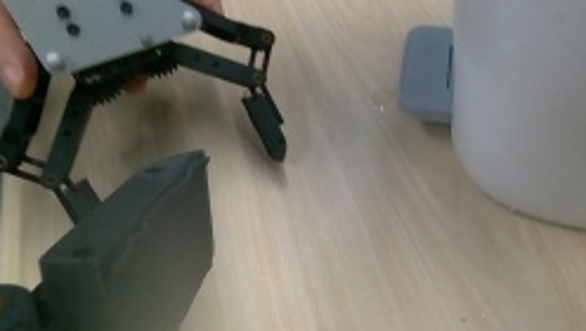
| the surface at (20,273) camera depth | 11in |
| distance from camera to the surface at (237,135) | 13in |
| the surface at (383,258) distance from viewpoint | 10in |
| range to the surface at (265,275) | 10in |
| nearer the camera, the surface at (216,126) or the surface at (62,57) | The surface at (62,57) |
